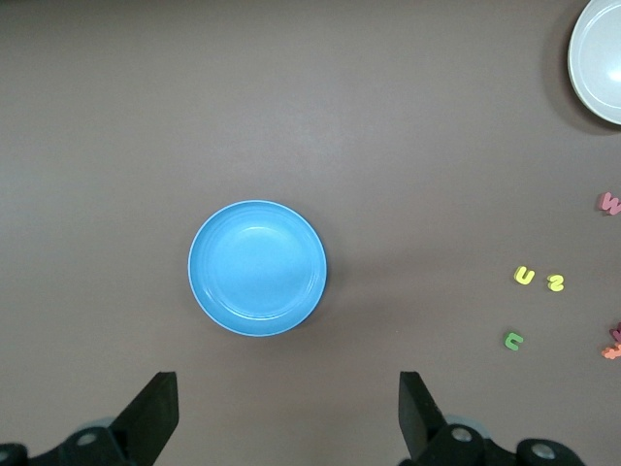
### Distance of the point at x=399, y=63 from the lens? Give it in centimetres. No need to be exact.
Around 52 centimetres.

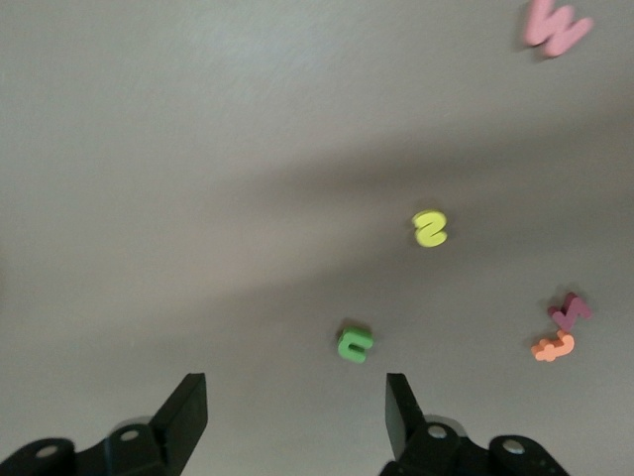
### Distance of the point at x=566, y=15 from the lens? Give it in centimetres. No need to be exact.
Around 22 centimetres.

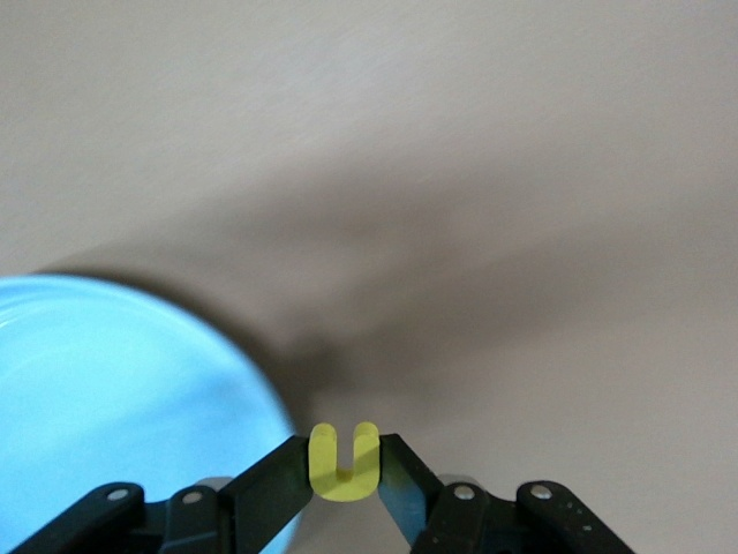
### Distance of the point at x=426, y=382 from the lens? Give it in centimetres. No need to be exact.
Around 22 centimetres.

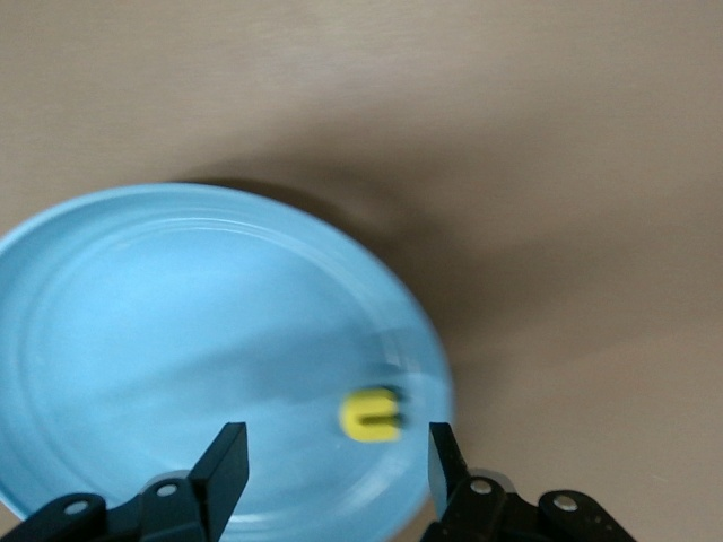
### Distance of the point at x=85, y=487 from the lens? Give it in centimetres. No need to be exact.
Around 20 centimetres.

